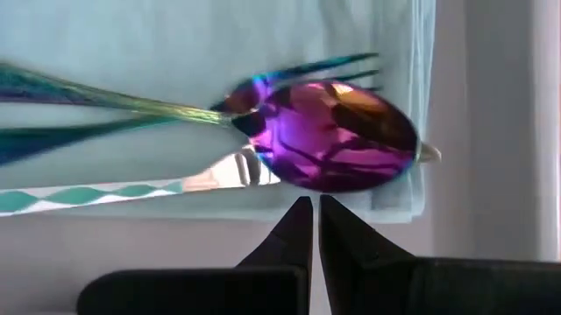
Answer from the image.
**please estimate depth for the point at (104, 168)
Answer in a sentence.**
The camera is 13.7cm from the point at (104, 168).

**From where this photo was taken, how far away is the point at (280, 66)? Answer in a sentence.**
The camera is 12.1cm from the point at (280, 66).

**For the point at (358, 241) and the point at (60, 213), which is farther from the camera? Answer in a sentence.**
That's the point at (60, 213).

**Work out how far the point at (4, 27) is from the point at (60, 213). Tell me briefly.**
Around 9.1cm, point to point.

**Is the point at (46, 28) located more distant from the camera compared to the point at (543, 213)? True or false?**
true

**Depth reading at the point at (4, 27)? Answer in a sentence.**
It's roughly 13.1cm from the lens.

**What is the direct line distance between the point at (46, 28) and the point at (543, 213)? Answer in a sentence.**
I'd say 22.4cm.

